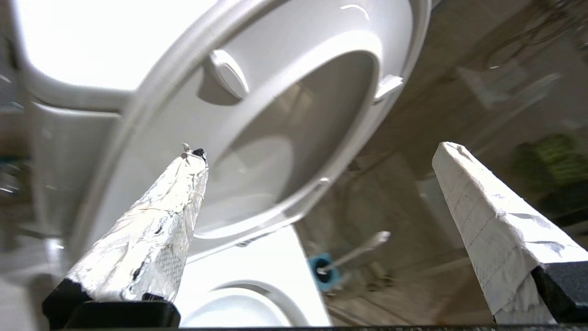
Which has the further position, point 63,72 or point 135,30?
point 135,30

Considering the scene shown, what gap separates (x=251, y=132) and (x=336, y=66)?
12.0cm

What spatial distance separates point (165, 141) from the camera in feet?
0.792

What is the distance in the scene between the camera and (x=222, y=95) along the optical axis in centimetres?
23.0

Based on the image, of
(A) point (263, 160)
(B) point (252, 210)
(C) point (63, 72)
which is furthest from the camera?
(B) point (252, 210)

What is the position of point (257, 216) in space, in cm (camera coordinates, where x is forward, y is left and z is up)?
(53.0, 6.5, -7.8)

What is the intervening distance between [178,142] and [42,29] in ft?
0.387

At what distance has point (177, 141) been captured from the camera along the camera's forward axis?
0.248 metres

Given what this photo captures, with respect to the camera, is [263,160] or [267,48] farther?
[263,160]

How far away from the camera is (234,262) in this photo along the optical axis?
0.567 metres

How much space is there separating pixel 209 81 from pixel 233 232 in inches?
13.03

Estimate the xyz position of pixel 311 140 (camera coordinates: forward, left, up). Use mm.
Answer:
(438, -25, 48)

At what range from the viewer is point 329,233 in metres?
1.274

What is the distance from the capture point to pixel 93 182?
0.808 feet

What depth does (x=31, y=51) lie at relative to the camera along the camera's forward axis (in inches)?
7.88

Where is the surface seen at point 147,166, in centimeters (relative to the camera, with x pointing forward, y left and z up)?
(25.4, 12.5, 0.6)

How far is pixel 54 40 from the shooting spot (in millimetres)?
205

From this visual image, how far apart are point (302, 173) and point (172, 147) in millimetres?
265

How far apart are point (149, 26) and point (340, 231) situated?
1.143m

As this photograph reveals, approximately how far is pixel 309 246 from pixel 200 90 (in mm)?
972

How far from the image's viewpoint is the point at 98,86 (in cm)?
20.9

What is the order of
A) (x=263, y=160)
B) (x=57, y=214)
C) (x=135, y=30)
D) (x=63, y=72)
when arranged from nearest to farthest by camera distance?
(x=63, y=72)
(x=135, y=30)
(x=57, y=214)
(x=263, y=160)

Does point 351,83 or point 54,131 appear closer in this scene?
point 54,131
